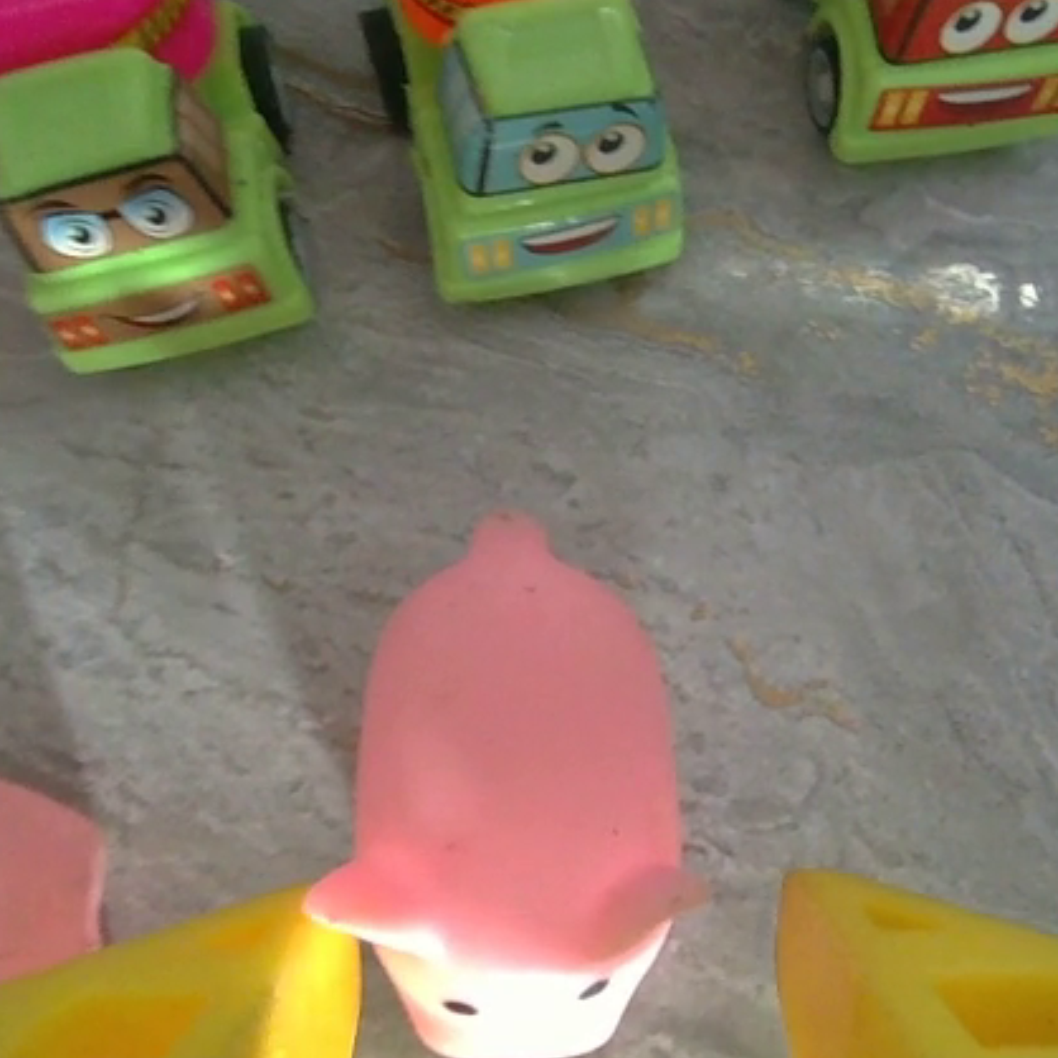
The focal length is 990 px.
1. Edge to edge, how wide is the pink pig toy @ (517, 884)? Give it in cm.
3.5
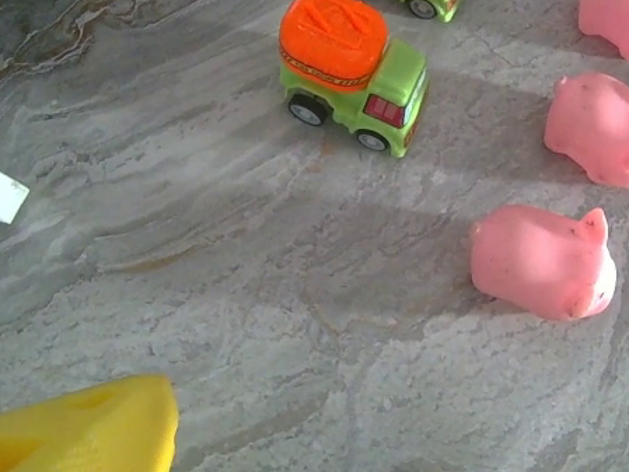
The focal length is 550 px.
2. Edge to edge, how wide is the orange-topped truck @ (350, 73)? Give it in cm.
4.6
